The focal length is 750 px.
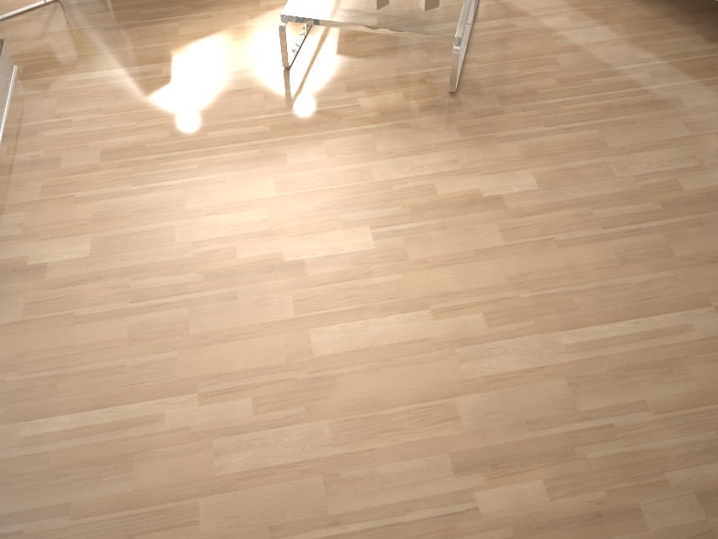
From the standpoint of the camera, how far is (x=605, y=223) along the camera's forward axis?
2.48m

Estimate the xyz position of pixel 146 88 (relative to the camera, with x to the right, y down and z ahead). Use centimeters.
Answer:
(-84, -71, 290)

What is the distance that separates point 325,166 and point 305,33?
0.79 meters

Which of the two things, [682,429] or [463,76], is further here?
[463,76]

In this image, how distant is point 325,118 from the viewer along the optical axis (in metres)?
2.79

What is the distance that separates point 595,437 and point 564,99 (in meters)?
1.33

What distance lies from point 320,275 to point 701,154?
4.63 ft

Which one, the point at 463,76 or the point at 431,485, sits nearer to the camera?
the point at 431,485

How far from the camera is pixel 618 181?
8.49 ft

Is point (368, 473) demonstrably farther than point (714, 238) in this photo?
No

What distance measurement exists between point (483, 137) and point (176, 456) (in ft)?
4.90

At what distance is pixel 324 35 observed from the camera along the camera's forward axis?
310 centimetres

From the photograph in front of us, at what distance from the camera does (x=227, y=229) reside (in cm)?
247

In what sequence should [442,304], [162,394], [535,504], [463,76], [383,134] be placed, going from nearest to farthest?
[535,504] → [162,394] → [442,304] → [383,134] → [463,76]

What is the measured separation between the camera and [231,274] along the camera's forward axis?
2369 millimetres

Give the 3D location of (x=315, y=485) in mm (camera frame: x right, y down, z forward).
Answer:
(-112, 528, 1992)

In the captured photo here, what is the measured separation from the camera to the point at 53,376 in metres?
2.17

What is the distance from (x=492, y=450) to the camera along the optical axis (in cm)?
204

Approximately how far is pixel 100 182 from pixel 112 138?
223 mm

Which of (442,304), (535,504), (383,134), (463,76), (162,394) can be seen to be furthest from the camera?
(463,76)

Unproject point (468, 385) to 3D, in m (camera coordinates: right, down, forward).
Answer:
(0.30, 0.31, 2.15)

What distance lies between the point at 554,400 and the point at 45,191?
1779mm

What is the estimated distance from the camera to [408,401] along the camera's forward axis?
6.96 ft
